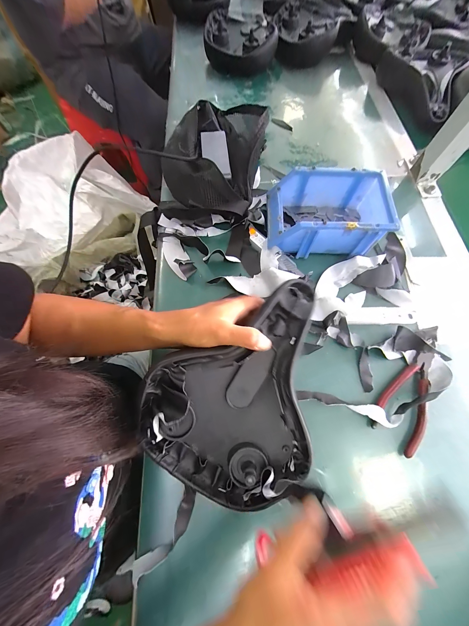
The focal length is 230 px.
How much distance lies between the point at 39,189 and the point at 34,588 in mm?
1086

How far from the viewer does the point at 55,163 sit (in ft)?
3.385

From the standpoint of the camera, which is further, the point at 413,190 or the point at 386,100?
the point at 386,100

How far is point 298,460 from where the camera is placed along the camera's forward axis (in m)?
0.222

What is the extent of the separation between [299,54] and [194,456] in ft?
3.156

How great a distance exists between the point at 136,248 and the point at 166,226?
0.481 m

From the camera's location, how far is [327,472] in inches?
10.85

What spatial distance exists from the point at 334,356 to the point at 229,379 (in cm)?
17.2

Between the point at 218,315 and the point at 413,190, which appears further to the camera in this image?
the point at 413,190

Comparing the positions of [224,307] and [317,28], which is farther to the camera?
[317,28]

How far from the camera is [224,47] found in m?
0.614

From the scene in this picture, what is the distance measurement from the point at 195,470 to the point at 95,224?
871 mm

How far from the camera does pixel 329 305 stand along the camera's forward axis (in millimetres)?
339

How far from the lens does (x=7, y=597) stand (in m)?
0.115

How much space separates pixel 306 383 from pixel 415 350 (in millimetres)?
166

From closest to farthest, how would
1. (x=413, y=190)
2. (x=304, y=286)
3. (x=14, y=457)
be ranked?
(x=14, y=457) → (x=304, y=286) → (x=413, y=190)

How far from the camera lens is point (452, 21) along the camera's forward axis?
660mm

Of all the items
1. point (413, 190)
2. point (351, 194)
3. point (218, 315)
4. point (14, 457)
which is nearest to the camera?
point (14, 457)

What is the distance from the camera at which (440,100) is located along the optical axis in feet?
1.673

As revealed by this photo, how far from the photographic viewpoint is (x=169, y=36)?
3.162ft

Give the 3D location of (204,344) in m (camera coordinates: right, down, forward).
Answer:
(-0.031, 0.033, 0.231)

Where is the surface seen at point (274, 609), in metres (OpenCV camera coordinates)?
(0.026, 0.192, 0.146)

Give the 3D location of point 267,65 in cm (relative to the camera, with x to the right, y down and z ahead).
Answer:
(9.2, -68.1, 62.1)
